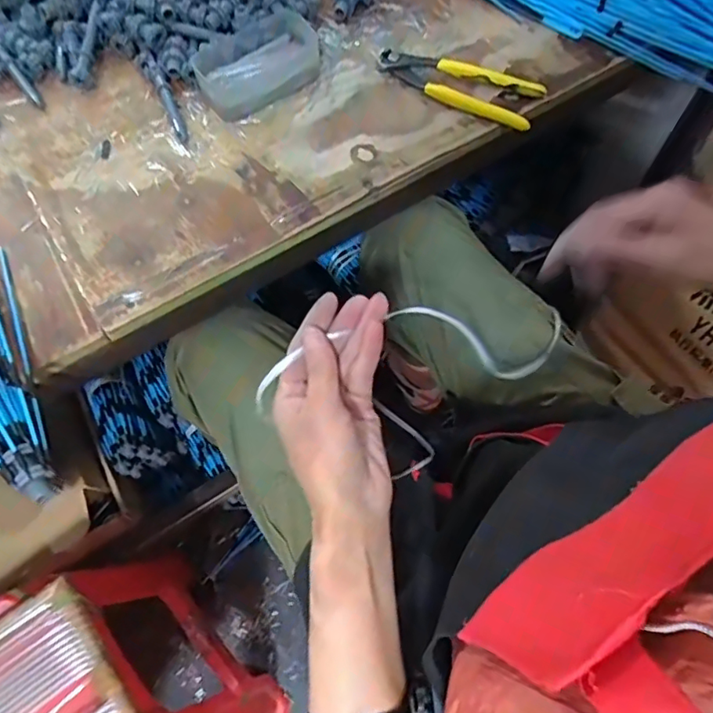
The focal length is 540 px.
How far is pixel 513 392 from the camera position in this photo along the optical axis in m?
0.53

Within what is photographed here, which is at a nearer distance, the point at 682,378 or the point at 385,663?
the point at 385,663

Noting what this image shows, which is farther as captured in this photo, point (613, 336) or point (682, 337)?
point (613, 336)

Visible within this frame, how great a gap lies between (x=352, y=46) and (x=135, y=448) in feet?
2.27

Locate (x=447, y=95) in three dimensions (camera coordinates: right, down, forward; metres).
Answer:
(0.090, -0.256, 0.536)

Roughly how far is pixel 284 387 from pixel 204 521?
34.22 inches

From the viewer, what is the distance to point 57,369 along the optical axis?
434 millimetres

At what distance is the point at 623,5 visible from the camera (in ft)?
1.92

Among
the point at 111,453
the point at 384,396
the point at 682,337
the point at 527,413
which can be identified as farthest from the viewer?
the point at 384,396

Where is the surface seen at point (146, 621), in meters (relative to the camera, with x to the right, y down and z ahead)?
(-0.405, 0.512, 1.051)

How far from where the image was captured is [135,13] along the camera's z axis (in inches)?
22.38

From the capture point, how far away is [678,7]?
583 mm

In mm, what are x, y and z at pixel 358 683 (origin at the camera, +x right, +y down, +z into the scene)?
(1, 186, 306)

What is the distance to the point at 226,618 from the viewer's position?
1056 millimetres

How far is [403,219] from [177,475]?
0.80 m

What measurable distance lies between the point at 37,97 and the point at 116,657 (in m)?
0.61

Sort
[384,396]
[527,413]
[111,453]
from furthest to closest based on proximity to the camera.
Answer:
[384,396]
[111,453]
[527,413]

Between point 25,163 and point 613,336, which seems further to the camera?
point 613,336

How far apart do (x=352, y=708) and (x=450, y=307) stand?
37.1 cm

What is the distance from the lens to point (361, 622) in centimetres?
31.2

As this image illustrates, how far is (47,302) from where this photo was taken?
453 mm

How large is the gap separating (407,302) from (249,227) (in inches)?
7.23

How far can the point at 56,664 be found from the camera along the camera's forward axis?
1.987 ft
